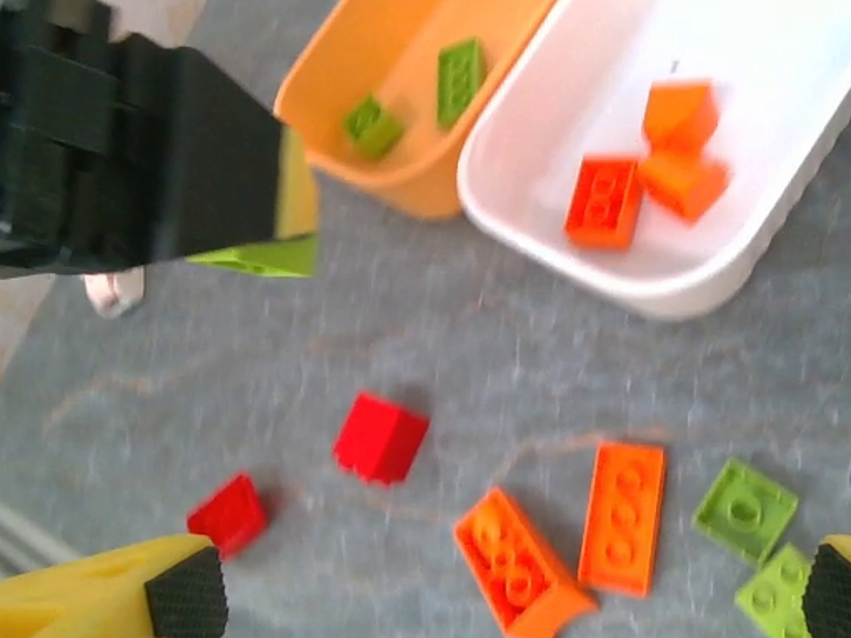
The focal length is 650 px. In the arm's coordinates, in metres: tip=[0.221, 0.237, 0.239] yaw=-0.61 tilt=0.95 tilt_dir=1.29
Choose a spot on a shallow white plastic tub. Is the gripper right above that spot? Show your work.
Shallow white plastic tub: pixel (788, 14)
Spot straight below the gripper: (733, 597)
Offset right in the picture ≈ 0.075 m
Offset up in the picture ≈ 0.305 m
Picture right, in the arm's axes = (cos(yaw), sin(yaw)) = (cos(-0.61), sin(-0.61)) = (0.820, -0.573)
Picture up, in the arm's axes = (-sin(yaw), cos(yaw)) = (0.573, 0.820)
Move = offset right · picture right + offset up · picture up = 0.075 · (0.820, -0.573) + 0.305 · (0.573, 0.820) = (0.236, 0.207) m
Target = tip + move = (0.221, 0.237) + (0.236, 0.207) = (0.457, 0.444) m
Distance to move = √(0.236² + 0.207²) = 0.314 m
Lined up (within 0.02 m)? 0.314 ≥ 0.02, so no
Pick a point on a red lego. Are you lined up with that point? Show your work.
Red lego: pixel (380, 438)
Spot straight below the gripper: (733, 597)
Offset right in the picture ≈ -0.163 m
Offset up in the picture ≈ 0.079 m
Picture right, in the arm's axes = (cos(yaw), sin(yaw)) = (cos(-0.61), sin(-0.61)) = (0.820, -0.573)
Picture up, in the arm's axes = (-sin(yaw), cos(yaw)) = (0.573, 0.820)
Move = offset right · picture right + offset up · picture up = -0.163 · (0.820, -0.573) + 0.079 · (0.573, 0.820) = (-0.088, 0.158) m
Target = tip + move = (0.221, 0.237) + (-0.088, 0.158) = (0.133, 0.395) m
Distance to move = √((-0.088)² + 0.158²) = 0.181 m
Lined up (within 0.02 m)? 0.181 ≥ 0.02, so no
